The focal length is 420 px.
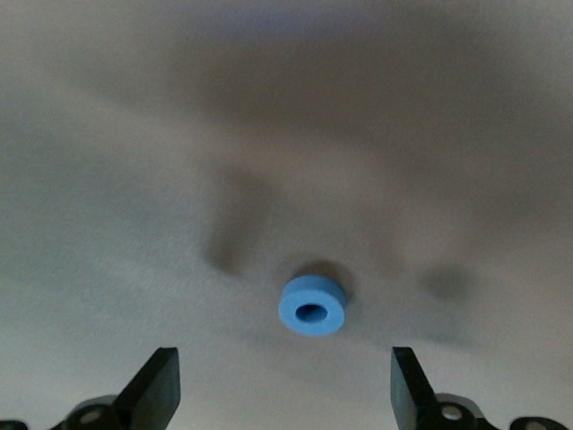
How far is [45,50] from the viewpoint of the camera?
117mm

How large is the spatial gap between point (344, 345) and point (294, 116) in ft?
0.332

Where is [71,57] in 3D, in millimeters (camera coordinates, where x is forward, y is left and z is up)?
(117, 59, 43)

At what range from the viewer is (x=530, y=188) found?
12.2cm

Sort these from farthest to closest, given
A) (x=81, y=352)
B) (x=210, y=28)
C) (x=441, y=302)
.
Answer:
(x=81, y=352), (x=441, y=302), (x=210, y=28)

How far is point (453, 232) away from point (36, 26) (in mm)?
136

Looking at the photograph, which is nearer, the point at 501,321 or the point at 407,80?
the point at 407,80

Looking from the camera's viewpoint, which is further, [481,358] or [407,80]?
[481,358]

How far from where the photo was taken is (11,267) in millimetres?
170

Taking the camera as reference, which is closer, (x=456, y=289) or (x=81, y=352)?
(x=456, y=289)

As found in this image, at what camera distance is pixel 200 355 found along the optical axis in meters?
0.189

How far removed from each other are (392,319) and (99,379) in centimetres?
14.6

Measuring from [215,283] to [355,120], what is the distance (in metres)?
0.084

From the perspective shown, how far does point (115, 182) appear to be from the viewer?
0.140m

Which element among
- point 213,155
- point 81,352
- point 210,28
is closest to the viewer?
point 210,28

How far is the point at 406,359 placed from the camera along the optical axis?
0.457 feet

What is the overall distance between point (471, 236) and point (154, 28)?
113 millimetres

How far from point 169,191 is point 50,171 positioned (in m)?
0.040

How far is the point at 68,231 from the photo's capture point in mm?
155

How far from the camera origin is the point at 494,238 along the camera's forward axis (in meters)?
0.134

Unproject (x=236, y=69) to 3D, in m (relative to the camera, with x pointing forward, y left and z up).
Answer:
(0.113, 0.013, 0.039)

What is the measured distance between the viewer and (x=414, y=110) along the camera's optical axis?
0.370 feet

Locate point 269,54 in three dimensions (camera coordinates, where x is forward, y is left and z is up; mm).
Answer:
(109, 4, 42)
